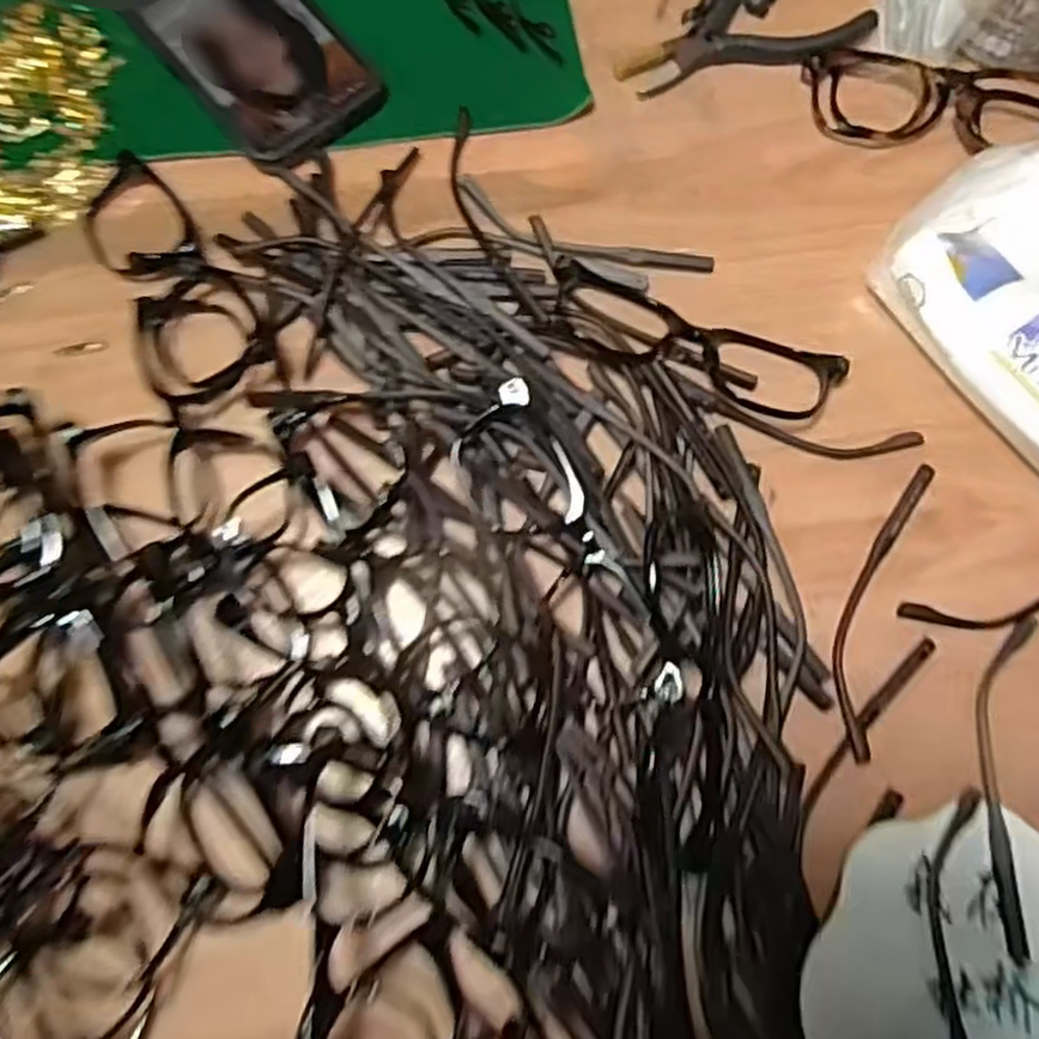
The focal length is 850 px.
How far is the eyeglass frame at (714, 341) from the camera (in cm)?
39.3
